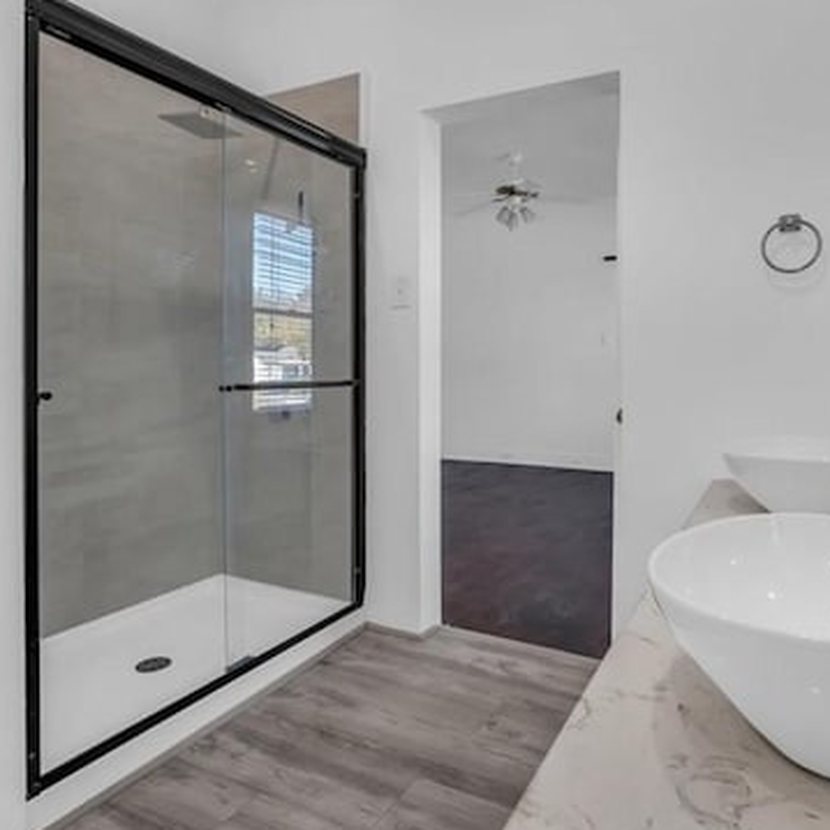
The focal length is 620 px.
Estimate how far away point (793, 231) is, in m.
1.867
